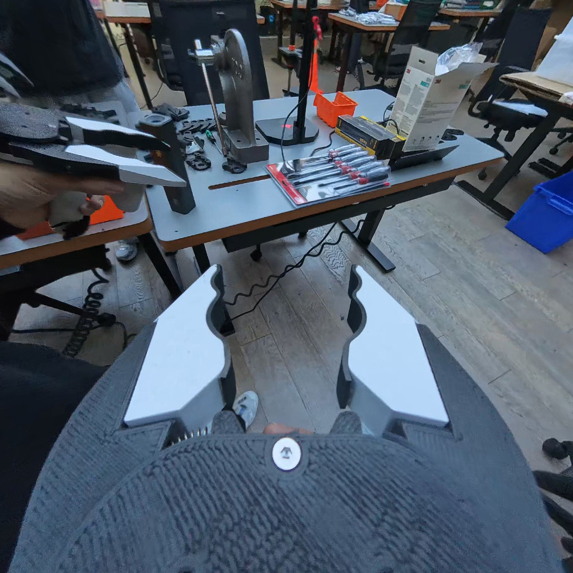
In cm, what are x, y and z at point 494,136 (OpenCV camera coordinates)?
(194.3, -140.0, 224.4)

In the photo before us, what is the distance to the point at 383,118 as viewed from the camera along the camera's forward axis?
103.9 centimetres

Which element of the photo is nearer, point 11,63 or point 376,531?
point 376,531

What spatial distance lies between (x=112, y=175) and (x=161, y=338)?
0.762ft

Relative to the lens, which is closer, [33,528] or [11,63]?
[33,528]

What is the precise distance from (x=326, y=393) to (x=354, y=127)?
106.0 centimetres

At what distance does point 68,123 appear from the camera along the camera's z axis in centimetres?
24.4

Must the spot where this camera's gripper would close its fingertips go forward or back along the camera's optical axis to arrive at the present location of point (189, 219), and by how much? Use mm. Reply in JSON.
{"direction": "forward", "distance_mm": 424}

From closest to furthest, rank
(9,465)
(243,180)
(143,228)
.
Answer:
1. (9,465)
2. (143,228)
3. (243,180)

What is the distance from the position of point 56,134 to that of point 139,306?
3.978ft

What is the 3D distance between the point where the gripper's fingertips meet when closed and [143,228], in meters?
0.52

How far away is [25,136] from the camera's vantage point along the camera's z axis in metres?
0.20

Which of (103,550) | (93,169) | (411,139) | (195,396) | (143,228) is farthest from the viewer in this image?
(411,139)

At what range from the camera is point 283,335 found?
121.8 cm

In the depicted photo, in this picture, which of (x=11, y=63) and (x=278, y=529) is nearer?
(x=278, y=529)

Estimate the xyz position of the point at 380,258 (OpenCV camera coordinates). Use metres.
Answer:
(0.605, -0.181, 1.539)

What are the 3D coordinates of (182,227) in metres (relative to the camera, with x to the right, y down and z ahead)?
(-0.242, -0.138, 0.558)

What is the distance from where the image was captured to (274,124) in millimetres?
887

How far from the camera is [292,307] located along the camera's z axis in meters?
1.32

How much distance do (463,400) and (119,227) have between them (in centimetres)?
63.0

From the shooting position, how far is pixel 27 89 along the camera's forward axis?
0.79 meters

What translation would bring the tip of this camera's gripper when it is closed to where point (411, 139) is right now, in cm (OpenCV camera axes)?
(43.0, -49.0, 67.4)

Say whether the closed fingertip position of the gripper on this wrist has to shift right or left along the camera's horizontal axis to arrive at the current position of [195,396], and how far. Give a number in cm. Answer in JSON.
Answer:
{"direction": "left", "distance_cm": 2.4}

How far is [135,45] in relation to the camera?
11.868ft

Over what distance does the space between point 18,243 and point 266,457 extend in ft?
2.27

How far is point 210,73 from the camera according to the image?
44.20 inches

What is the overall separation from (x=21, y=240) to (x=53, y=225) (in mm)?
331
